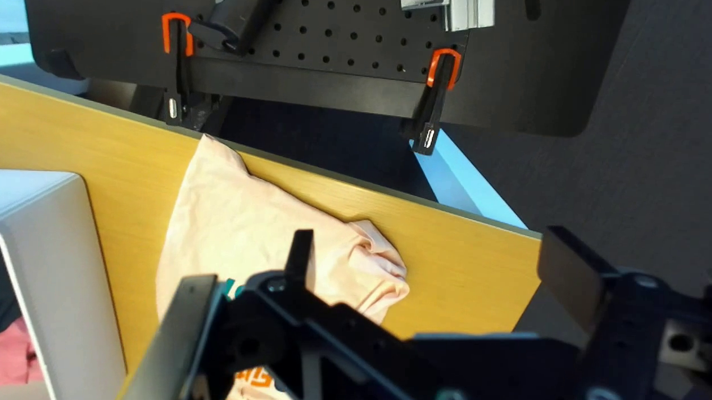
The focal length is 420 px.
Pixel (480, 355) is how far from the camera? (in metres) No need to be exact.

0.09 m

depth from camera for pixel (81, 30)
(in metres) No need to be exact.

0.43 m

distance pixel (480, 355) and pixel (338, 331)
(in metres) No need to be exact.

0.03 m

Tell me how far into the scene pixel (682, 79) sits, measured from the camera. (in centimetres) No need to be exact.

126 cm

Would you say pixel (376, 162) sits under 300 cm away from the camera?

yes

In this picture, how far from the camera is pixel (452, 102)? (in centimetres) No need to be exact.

46 cm

